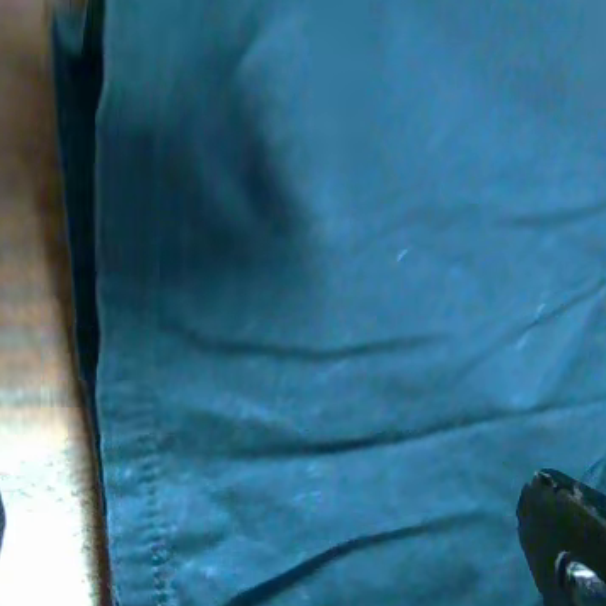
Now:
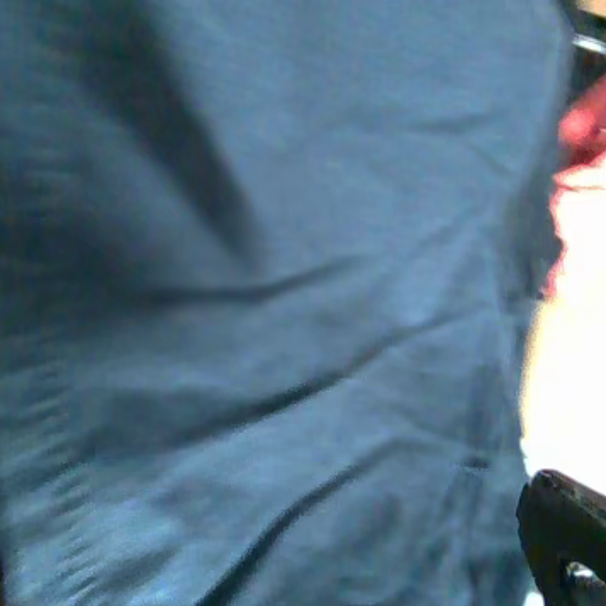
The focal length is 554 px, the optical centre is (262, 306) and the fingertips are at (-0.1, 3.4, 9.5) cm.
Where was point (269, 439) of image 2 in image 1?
[326, 475]
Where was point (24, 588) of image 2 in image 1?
[114, 528]
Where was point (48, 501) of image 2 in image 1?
[137, 471]
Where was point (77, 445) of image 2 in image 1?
[159, 439]
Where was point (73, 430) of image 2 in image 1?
[159, 428]
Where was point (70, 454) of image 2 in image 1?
[154, 444]
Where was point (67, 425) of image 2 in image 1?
[155, 424]
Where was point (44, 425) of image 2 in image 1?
[141, 420]
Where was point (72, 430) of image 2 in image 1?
[158, 428]
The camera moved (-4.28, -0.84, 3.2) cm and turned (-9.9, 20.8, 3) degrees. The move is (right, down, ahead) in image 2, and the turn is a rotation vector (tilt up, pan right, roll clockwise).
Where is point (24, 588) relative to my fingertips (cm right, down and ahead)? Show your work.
Same point in image 1: (114, 528)
Lens distortion: small
With the camera's turn undone = (114, 528) rotated by (9.9, -20.8, -3) degrees = (-107, 465)
Shift in x = -107 - 24 = -131 px
Pixels from centre = -107 - 262 = -369 px
Depth = (focal length × move right - pixels from centre × move ahead) / shift = (554 × (-4.28) - (-369) × 3.2) / (-131) = (-2371.12 - (-1180.8)) / (-131) = -1190.32 / (-131) = 9.1 cm
Right of the camera = (x - centre x) × depth / focal length = (24 - 262) × 9.1 / 554 = -3.9 cm
Down from the camera = (y - centre y) × depth / focal length = (588 - 306) × 9.1 / 554 = 4.6 cm
From the fingertips = (right, down, depth) - fingertips = (-3.9, 4.6, 9.1) - (-0.1, 3.4, 9.5) = (-3.8, 1.2, -0.4) cm
Between the fingers? maybe
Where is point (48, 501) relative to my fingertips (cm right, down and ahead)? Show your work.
Same point in image 1: (137, 471)
Lens distortion: small
With the camera's turn undone = (137, 471) rotated by (9.9, -20.8, -3) degrees = (-86, 401)
Shift in x = -86 - 48 = -134 px
Pixels from centre = -86 - 262 = -348 px
Depth = (focal length × move right - pixels from centre × move ahead) / shift = (554 × (-4.28) - (-348) × 3.2) / (-134) = (-2371.12 - (-1113.6)) / (-134) = -1257.52 / (-134) = 9.4 cm
Right of the camera = (x - centre x) × depth / focal length = (48 - 262) × 9.4 / 554 = -3.6 cm
Down from the camera = (y - centre y) × depth / focal length = (501 - 306) × 9.4 / 554 = 3.3 cm
From the fingertips = (right, down, depth) - fingertips = (-3.6, 3.3, 9.4) - (-0.1, 3.4, 9.5) = (-3.5, -0.1, -0.1) cm
Between the fingers? maybe
